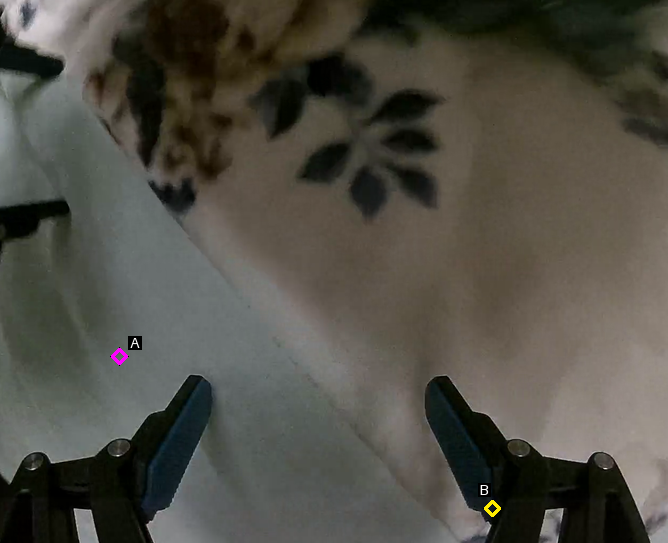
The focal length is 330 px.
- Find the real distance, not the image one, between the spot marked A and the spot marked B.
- About 13.7 cm
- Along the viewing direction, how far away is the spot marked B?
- About 5.4 cm
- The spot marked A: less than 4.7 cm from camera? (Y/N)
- N
